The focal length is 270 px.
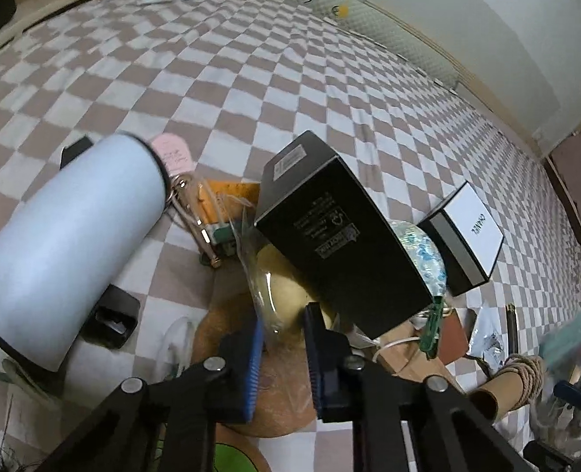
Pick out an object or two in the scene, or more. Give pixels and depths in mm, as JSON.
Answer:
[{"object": "white bottle", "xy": [59, 257], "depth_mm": 82}, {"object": "cork coaster", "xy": [271, 385], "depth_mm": 146}, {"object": "black box", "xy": [337, 235], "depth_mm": 110}]

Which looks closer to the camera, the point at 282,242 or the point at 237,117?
the point at 282,242

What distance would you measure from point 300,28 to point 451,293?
22.89 inches

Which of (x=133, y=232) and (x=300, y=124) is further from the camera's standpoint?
(x=300, y=124)

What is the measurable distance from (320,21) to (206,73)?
50.8cm

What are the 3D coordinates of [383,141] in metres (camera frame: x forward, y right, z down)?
(0.338, 0.126, -0.128)

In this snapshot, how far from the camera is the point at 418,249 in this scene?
24.0cm

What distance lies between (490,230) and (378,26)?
708 millimetres

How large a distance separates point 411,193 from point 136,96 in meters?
0.319

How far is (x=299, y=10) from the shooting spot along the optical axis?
1.755ft

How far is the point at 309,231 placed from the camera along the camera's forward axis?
10.9cm

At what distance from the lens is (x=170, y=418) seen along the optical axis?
0.051m

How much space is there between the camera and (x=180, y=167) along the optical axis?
17.6 centimetres

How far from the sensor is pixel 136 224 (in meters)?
0.122

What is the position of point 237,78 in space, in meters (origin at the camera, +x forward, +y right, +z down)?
(0.273, -0.059, -0.182)

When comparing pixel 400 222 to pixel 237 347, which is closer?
pixel 237 347

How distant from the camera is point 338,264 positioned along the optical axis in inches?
4.64

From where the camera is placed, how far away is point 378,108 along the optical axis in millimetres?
388
